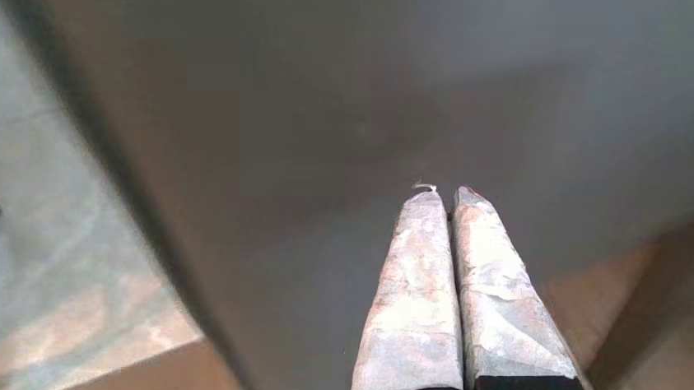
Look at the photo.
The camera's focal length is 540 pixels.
The spot at pixel (x=156, y=304) has a depth from the camera of 0.882 m.
The spot at pixel (x=20, y=266) has a depth from the camera of 0.935 m.
The spot at pixel (x=389, y=353) has a depth from the camera of 0.091 m.
The spot at pixel (x=597, y=330) has a depth from the camera of 0.831 m.
The spot at pixel (x=84, y=290) has a depth from the camera of 0.901 m.
The spot at pixel (x=396, y=372) has a depth from the camera of 0.087 m.
